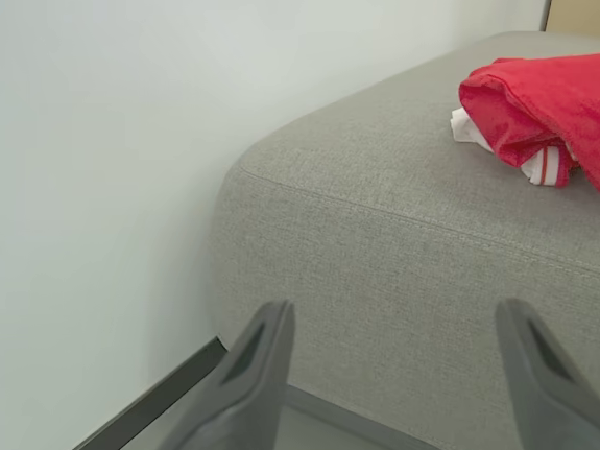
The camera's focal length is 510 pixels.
the spot at pixel (555, 372) depth (from camera) = 80 millimeters
the spot at pixel (41, 213) camera range = 451 millimeters
farther from camera (the spot at pixel (89, 181) vs the spot at pixel (473, 429)) = the spot at pixel (89, 181)
estimated depth of the spot at pixel (177, 80) = 514 millimeters
the spot at pixel (319, 426) depth from viewpoint = 593 millimeters
